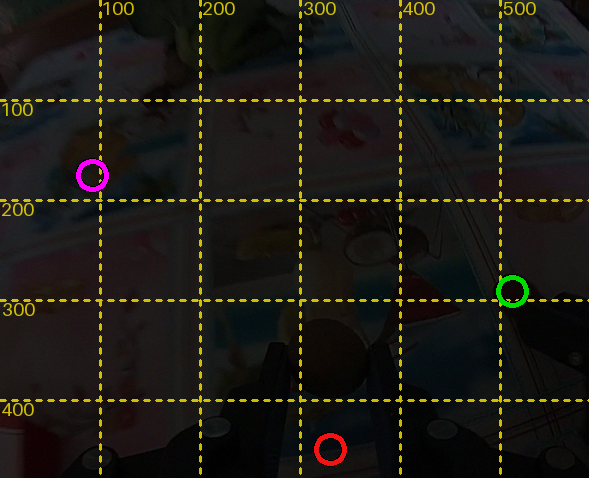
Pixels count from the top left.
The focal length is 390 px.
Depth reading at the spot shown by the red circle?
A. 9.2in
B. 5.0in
B
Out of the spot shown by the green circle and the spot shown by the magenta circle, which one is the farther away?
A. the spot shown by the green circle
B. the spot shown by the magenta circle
B
